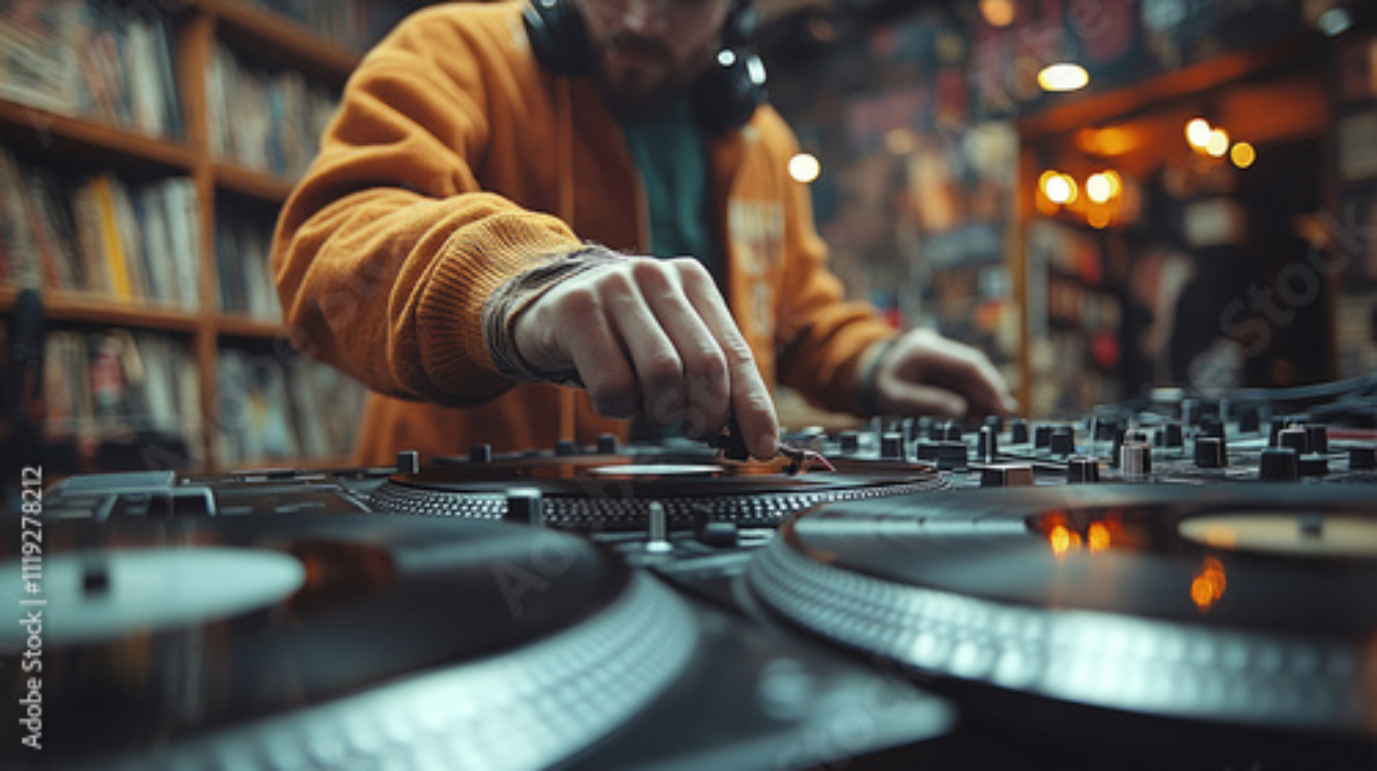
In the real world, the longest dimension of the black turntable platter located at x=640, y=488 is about 32.0 centimetres.
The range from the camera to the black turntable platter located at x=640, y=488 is 61.3 centimetres.
